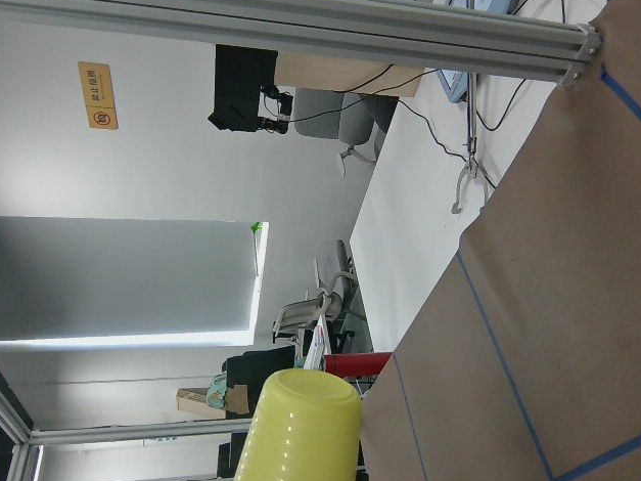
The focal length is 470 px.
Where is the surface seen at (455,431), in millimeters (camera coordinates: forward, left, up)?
(880, -251, -355)

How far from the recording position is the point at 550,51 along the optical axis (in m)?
0.548

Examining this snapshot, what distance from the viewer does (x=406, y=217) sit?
53.65 inches

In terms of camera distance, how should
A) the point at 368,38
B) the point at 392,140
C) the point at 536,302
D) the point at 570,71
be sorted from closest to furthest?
the point at 368,38, the point at 570,71, the point at 536,302, the point at 392,140

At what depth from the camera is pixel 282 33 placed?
48.5 cm

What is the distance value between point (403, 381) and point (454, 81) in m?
0.698

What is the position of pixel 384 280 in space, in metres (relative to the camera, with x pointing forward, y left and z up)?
(1.519, -0.207, -0.130)

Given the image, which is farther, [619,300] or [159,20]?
[619,300]

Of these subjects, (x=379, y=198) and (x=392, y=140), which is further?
(x=379, y=198)

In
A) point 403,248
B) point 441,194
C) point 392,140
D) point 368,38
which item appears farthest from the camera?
point 392,140

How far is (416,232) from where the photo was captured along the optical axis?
1292mm

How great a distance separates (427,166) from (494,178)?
30.0 centimetres

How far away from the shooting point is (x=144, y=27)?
466 millimetres

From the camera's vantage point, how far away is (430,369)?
0.980 meters

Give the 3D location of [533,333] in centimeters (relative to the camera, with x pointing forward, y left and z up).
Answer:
(67.0, -30.2, -13.1)

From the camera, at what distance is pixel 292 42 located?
49.4cm

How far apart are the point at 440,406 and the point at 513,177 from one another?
48.4 centimetres

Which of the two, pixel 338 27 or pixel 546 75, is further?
pixel 546 75

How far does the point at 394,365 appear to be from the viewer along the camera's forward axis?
1172 millimetres

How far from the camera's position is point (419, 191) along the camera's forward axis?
127.3cm

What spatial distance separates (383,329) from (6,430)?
3.448 ft

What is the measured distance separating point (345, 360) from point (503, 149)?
73.4 cm

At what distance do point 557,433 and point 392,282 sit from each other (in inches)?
33.63
